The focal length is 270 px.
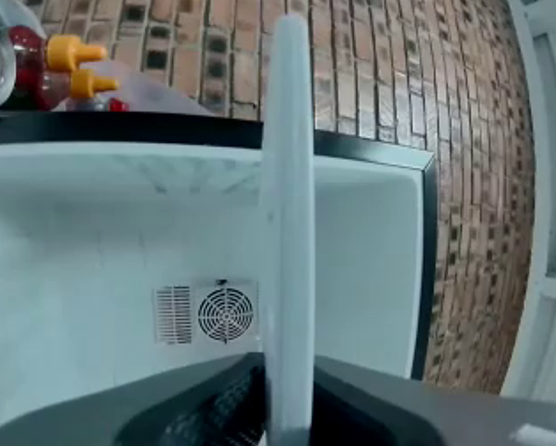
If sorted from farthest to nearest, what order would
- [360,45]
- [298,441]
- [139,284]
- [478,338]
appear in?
[478,338] → [360,45] → [139,284] → [298,441]

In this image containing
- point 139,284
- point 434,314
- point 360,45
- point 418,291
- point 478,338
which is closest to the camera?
point 418,291

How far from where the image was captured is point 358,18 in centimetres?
59.2

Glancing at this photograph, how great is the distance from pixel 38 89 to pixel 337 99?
562 millimetres

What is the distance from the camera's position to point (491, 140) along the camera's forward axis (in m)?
0.806

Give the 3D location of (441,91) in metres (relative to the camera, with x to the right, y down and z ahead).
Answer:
(0.505, -0.407, 0.702)

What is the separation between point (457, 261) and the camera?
75.9 centimetres

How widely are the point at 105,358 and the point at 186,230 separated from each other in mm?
218

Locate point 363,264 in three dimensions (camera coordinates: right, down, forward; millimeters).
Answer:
(94, 46, 284)

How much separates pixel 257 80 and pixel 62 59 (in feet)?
1.375

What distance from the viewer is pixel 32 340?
22.8 cm

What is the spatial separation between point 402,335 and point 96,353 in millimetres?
386

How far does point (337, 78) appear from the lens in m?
0.578

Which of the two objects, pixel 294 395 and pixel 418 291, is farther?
pixel 418 291

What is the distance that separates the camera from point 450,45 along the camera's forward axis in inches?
28.34

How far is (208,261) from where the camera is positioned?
35.8 centimetres

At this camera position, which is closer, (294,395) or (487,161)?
(294,395)

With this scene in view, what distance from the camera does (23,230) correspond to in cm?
23.0

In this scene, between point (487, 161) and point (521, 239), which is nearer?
point (487, 161)

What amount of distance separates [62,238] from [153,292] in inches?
5.47

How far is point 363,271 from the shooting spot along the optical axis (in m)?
0.283

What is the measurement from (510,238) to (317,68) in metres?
1.002

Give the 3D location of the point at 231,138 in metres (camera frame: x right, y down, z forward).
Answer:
(-0.031, -0.056, 0.170)
